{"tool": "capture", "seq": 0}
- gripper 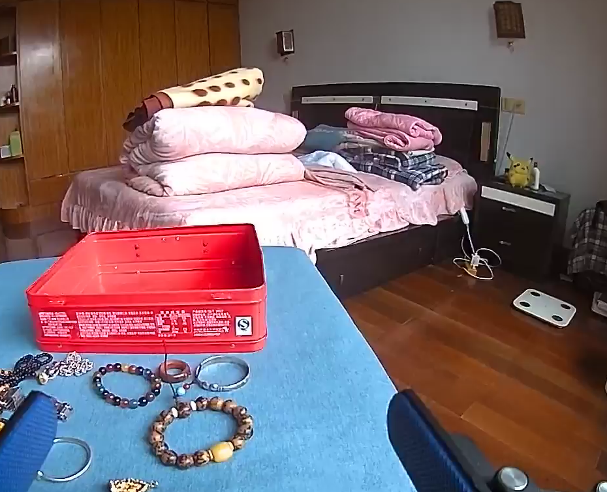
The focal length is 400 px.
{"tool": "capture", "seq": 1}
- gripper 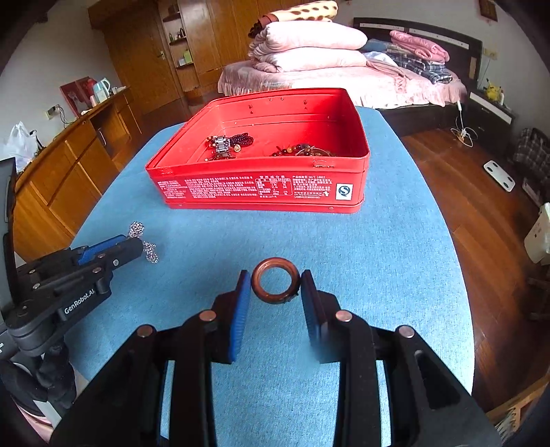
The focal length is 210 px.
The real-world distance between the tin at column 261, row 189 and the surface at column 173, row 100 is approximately 3.94 meters.
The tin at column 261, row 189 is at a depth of 0.20 meters.
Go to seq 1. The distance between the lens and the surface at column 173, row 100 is 2.94 meters.
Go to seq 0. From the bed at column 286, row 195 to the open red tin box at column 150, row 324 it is 1.12 meters.
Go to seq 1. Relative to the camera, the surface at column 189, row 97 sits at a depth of 2.76 meters.
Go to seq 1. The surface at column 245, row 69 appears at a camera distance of 1.22 meters.
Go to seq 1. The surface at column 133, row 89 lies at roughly 2.46 meters from the camera.
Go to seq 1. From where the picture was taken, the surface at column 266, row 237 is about 0.21 meters away.
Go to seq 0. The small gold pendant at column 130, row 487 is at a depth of 0.20 meters.
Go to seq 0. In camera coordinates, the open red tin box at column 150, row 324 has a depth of 0.35 meters.
